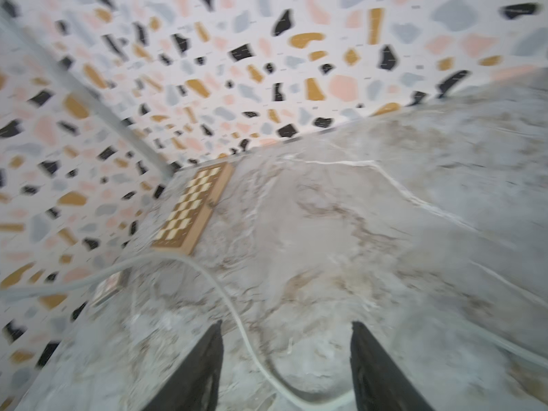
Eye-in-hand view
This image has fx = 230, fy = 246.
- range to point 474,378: 18.4cm
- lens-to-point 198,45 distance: 50.1cm
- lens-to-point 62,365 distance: 51.9cm
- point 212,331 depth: 8.9cm
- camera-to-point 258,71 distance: 49.8cm
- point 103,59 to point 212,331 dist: 76.7cm
